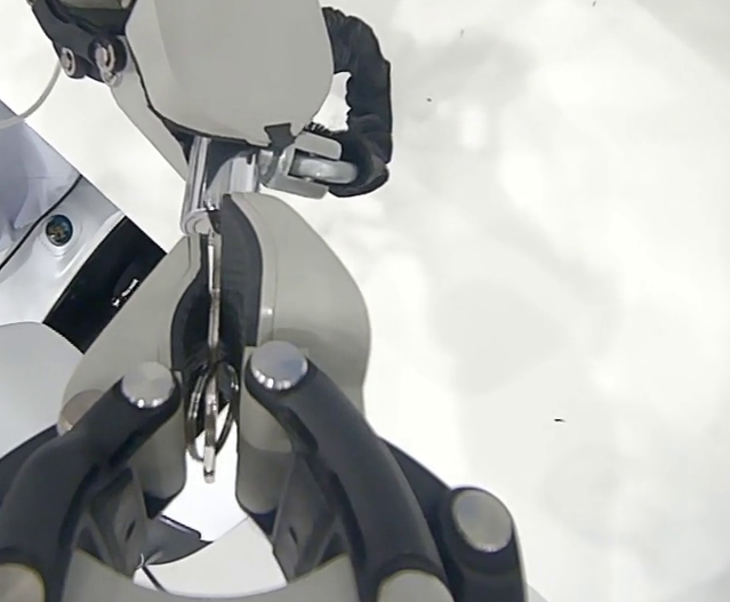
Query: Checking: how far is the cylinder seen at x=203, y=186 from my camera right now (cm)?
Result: approx. 12.4 centimetres
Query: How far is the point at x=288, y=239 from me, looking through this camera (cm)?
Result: approx. 10.6 centimetres
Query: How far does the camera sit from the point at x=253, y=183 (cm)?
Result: approx. 12.8 centimetres
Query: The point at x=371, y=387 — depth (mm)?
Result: approx. 467 millimetres
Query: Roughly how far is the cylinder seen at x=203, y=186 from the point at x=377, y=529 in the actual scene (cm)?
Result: approx. 8.6 centimetres
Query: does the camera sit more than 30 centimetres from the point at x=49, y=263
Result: yes
